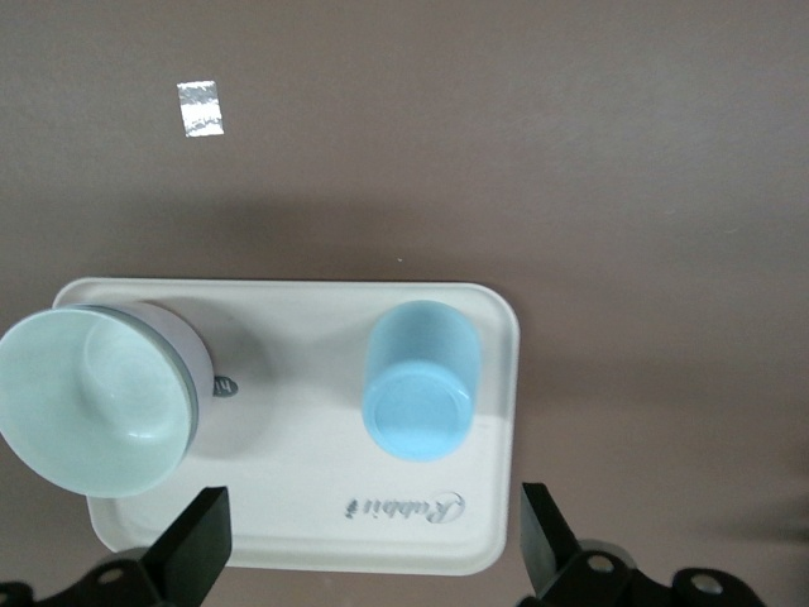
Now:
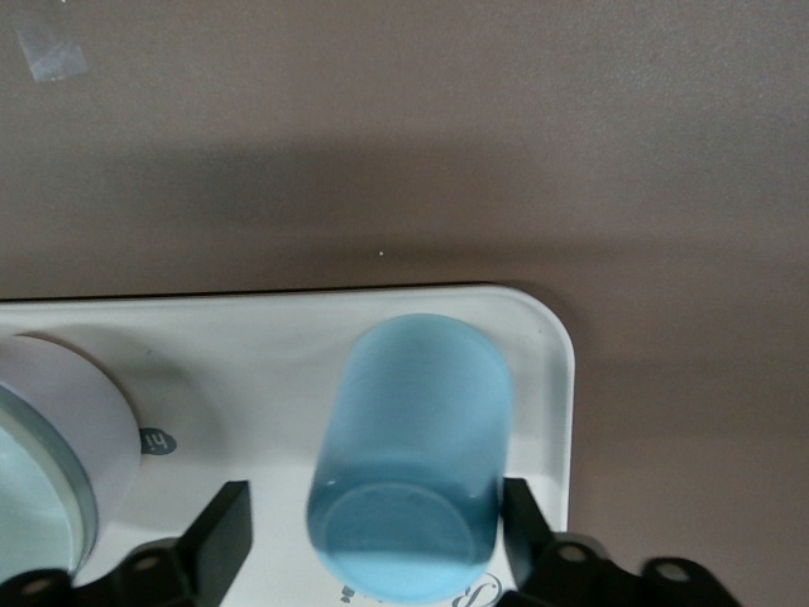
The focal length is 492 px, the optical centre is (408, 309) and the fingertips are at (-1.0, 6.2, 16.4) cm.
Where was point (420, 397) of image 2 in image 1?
[429, 337]
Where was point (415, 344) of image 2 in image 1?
[422, 314]
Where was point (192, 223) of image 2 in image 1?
[275, 233]
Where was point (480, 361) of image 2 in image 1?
[462, 328]
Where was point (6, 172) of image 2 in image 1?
[153, 191]
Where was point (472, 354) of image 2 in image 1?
[456, 323]
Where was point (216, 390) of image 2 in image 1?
[274, 348]
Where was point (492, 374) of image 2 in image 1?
[468, 338]
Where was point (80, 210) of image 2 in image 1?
[200, 221]
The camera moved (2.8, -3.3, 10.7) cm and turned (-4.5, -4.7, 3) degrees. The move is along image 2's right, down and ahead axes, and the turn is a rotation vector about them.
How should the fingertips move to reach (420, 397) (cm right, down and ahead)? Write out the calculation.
Match in image 1: (429, 337)
Lens distortion: small
Without the rotation = (429, 337) rotated by (4.5, 4.7, -3) degrees = (470, 296)
Parallax in y = 296 - 397 = -101 px
Pixels from centre = 296 - 309 = -13 px
Depth = (focal length · move down - pixels from centre · move ahead) / parallax = (492 · (-3.3) - (-13) · 10.7) / (-101) = (-1623.6 - (-139.1)) / (-101) = -1484.5 / (-101) = 14.7 cm
Right of the camera = (x - centre x) · depth / focal length = (420 - 408) · 14.7 / 492 = 0.4 cm
Down from the camera = (y - centre y) · depth / focal length = (397 - 309) · 14.7 / 492 = 2.6 cm
Offset = (right, down, depth) - fingertips = (0.4, 2.6, 14.7) - (-1.0, 6.2, 16.4) = (1.4, -3.6, -1.7) cm
Between the fingers? no
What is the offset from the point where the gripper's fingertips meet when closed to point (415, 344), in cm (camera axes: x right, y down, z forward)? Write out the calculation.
Match in image 1: (422, 314)
Lens distortion: small
Without the rotation = (422, 314) rotated by (4.5, 4.7, -3) degrees = (462, 273)
Parallax in y = 273 - 344 = -71 px
Pixels from centre = 273 - 309 = -36 px
Depth = (focal length · move down - pixels from centre · move ahead) / parallax = (492 · (-3.3) - (-36) · 10.7) / (-71) = (-1623.6 - (-385.2)) / (-71) = -1238.4 / (-71) = 17.4 cm
Right of the camera = (x - centre x) · depth / focal length = (415 - 408) · 17.4 / 492 = 0.2 cm
Down from the camera = (y - centre y) · depth / focal length = (344 - 309) · 17.4 / 492 = 1.2 cm
Offset = (right, down, depth) - fingertips = (0.2, 1.2, 17.4) - (-1.0, 6.2, 16.4) = (1.2, -5.0, 1.0) cm
Between the fingers? no
